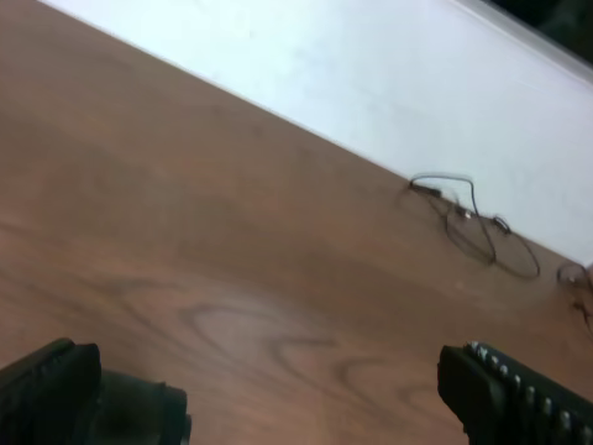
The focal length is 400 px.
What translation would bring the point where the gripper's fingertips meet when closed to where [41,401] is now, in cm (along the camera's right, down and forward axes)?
(-4.6, 0.3, -1.6)

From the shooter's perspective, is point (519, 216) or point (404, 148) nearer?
point (404, 148)

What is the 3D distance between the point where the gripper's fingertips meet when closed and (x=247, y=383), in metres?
0.383

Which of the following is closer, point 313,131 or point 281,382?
point 281,382

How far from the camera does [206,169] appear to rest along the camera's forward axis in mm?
669

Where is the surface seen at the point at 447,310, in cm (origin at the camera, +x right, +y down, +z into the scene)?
(25.9, 15.2, 70.3)

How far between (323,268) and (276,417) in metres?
0.251

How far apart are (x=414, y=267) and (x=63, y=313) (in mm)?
572

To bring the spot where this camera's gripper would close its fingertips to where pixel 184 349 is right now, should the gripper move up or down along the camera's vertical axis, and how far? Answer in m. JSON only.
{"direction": "down", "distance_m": 0.107}

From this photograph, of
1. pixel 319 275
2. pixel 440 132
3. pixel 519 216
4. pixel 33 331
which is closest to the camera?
pixel 33 331

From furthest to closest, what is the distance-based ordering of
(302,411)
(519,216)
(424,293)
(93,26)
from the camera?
(519,216)
(93,26)
(424,293)
(302,411)

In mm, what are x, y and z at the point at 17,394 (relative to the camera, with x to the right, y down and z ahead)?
(-52, 32, 71)

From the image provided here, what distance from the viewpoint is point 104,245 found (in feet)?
1.572

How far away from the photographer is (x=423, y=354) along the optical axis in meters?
0.604

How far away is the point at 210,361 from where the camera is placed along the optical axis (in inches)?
17.43

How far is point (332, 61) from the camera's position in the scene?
0.823 m

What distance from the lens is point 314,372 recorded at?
1.627ft

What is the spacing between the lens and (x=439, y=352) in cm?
61.9

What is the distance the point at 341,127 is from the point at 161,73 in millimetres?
406

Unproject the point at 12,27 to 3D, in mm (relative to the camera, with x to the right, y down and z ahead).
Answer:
(-515, -354, 692)

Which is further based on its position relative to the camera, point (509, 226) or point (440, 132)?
point (509, 226)

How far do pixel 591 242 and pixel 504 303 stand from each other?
0.495 meters

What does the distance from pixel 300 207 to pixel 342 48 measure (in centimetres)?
34.3

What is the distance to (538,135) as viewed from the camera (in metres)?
0.914

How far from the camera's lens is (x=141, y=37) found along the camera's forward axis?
2.628ft

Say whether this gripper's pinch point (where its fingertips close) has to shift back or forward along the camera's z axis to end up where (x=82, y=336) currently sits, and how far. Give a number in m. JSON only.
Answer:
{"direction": "forward", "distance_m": 0.301}

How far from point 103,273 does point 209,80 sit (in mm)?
546
